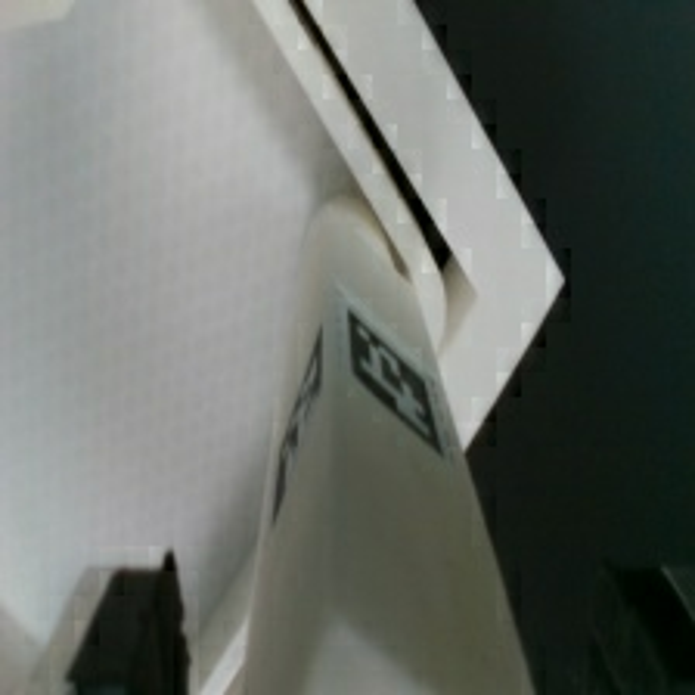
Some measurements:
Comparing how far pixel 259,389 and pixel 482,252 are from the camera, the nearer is pixel 482,252.
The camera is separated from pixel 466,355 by 155 mm.
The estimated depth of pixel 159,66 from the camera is 158 mm.
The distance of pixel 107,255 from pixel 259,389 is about 58 mm.
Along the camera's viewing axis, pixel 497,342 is 155 mm out.
